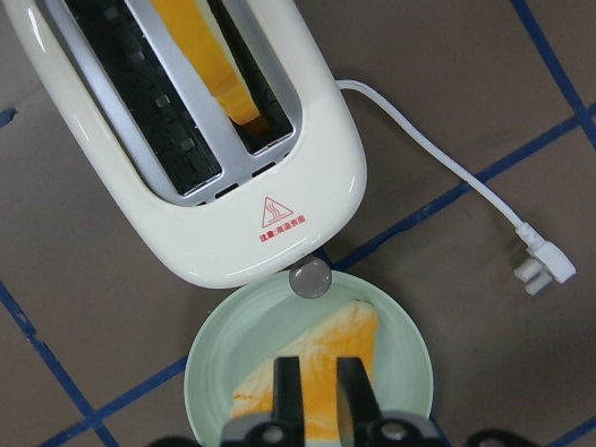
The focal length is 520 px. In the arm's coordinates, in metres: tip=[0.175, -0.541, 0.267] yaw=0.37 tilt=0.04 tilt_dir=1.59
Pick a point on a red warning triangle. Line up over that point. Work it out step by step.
Red warning triangle: at (274, 211)
Spot straight below the gripper: (297, 288)
Gap right in the picture ≈ -0.013 m
Gap up in the picture ≈ 0.047 m
Picture right, in the arm's axes = (cos(yaw), sin(yaw)) = (cos(0.37), sin(0.37)) = (0.932, 0.362)
Picture up, in the arm's axes = (-sin(yaw), cos(yaw)) = (-0.362, 0.932)
Move = gap right × picture right + gap up × picture up = -0.013 × (0.932, 0.362) + 0.047 × (-0.362, 0.932) = (-0.029, 0.039) m
Goal = tip + move = (0.175, -0.541) + (-0.029, 0.039) = (0.146, -0.502) m
Length of the move = √((-0.029)² + 0.039²) = 0.049 m
Lined up already (within 0.02 m)? 0.049 ≥ 0.02, so no
